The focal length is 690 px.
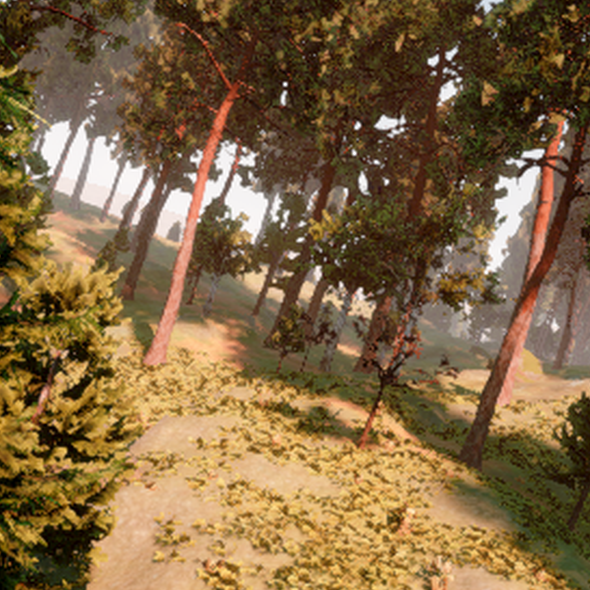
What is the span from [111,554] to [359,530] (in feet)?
21.6

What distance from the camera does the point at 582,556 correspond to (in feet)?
65.8

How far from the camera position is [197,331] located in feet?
141

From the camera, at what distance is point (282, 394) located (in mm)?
30198

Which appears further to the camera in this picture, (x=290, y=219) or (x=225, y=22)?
(x=290, y=219)

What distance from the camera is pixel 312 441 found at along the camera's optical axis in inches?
931

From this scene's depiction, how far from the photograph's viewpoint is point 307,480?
2075 cm

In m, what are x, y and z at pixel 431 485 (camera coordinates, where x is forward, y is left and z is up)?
(21.83, -4.20, -6.04)

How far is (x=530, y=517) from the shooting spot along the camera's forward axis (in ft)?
68.4

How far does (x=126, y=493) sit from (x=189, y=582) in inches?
159

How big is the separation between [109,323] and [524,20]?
2029cm

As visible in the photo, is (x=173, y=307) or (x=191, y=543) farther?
(x=173, y=307)

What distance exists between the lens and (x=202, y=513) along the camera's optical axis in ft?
60.7

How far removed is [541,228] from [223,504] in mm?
24368

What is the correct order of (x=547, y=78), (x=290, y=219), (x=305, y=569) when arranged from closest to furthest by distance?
(x=305, y=569), (x=547, y=78), (x=290, y=219)

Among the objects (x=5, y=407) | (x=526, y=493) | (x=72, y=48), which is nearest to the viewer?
(x=5, y=407)

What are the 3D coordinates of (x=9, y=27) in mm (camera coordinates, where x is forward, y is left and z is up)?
(30114, 12637, 11696)

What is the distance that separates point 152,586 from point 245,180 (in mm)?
53125

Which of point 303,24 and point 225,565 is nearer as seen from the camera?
point 225,565

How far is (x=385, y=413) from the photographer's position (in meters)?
30.7

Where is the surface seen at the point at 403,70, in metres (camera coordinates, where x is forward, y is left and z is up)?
(46.87, -6.94, 14.71)

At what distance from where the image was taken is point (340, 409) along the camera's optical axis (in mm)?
29478

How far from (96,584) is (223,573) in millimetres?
3272
